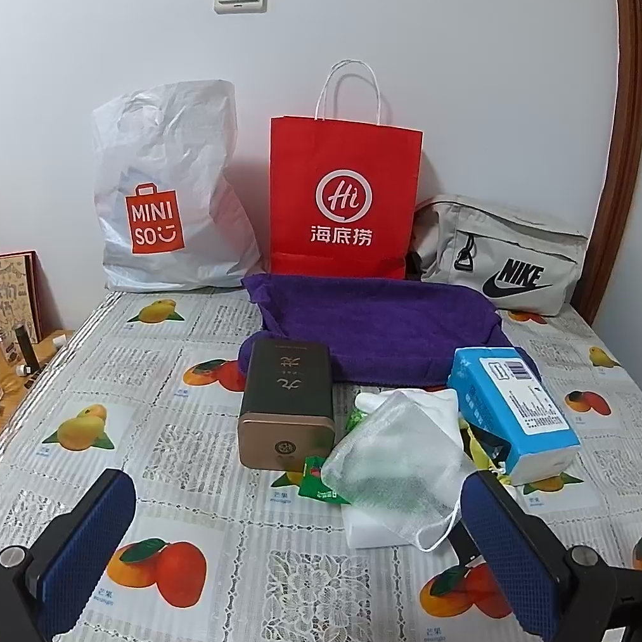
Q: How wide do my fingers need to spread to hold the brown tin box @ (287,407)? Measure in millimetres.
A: 78 millimetres
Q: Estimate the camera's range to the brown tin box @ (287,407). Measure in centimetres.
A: 32.7 centimetres
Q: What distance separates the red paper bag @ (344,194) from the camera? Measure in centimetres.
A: 55.6 centimetres
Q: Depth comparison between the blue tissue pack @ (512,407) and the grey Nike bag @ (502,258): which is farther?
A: the grey Nike bag
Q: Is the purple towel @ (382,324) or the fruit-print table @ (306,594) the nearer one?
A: the fruit-print table
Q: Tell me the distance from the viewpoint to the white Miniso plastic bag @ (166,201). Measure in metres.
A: 0.484 metres
